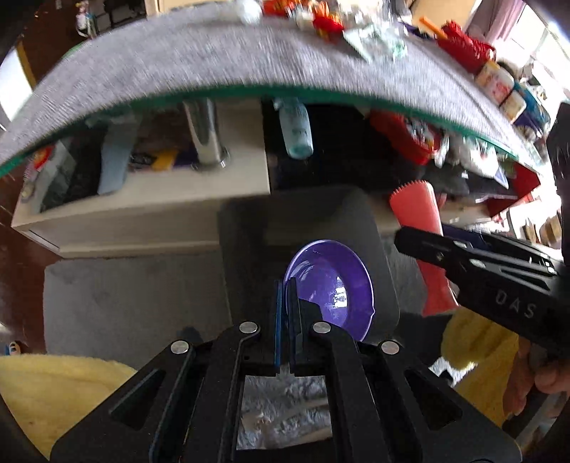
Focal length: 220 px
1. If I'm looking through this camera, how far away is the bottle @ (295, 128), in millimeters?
285 mm, roughly.
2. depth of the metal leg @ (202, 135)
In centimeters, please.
It's roughly 22.1 cm from the lens.
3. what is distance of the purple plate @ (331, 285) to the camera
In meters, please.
Around 0.149 m.
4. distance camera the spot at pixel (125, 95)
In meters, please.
0.099 m or so.
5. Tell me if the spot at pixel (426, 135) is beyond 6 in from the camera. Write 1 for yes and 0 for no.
1
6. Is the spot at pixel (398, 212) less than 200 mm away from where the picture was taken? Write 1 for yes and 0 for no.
1
